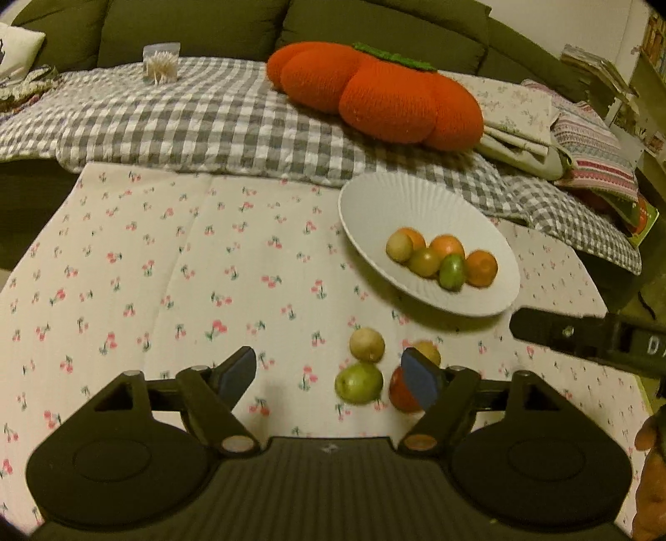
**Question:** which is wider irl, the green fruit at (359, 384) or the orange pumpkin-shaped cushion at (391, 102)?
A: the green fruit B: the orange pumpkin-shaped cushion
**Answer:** B: the orange pumpkin-shaped cushion

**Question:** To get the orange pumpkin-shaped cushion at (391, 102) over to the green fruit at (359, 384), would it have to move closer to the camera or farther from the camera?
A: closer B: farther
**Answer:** A: closer

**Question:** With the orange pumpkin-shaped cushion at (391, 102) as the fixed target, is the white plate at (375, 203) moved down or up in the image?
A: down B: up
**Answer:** B: up

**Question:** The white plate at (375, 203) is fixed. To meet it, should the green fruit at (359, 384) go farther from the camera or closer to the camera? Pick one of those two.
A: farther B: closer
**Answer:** A: farther

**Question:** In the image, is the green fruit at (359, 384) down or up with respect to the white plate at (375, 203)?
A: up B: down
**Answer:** B: down

